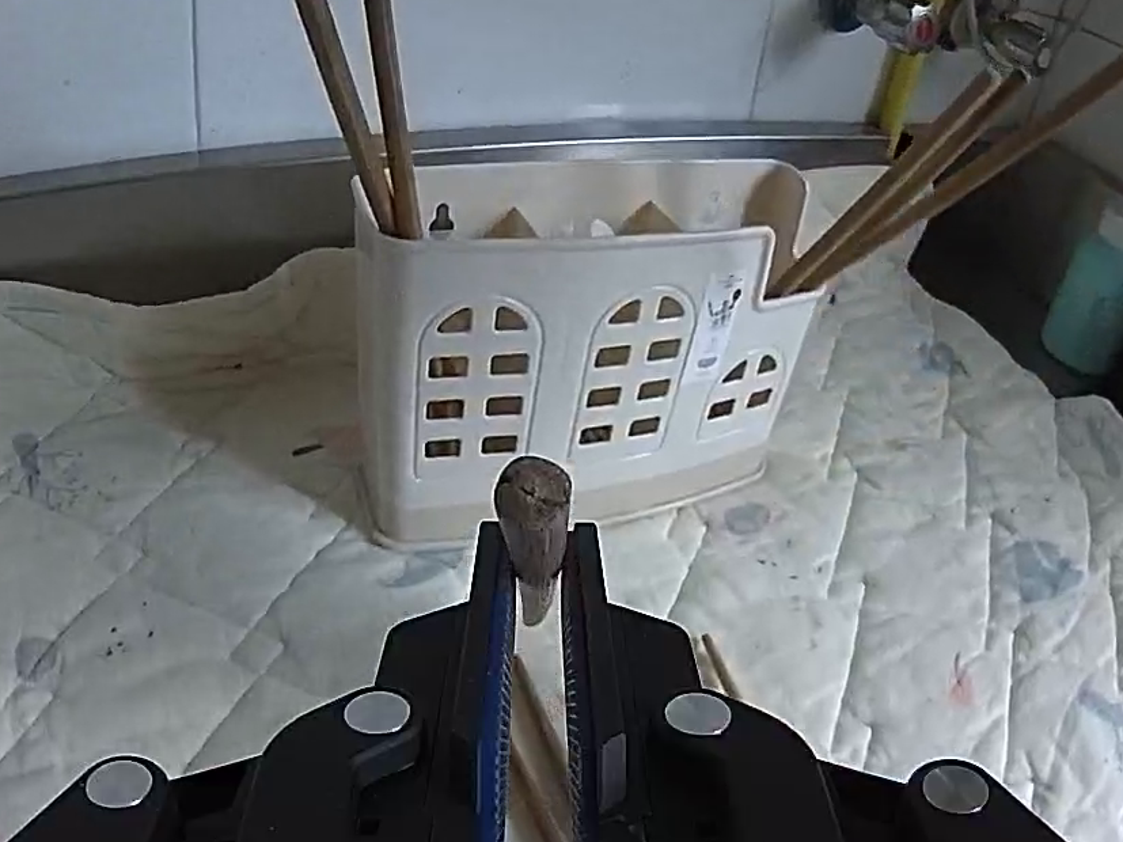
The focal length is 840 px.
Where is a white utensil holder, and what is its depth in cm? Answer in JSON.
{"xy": [642, 361], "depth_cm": 32.0}
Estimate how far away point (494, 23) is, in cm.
41.3
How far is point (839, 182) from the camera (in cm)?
52.7
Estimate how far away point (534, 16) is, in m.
0.42
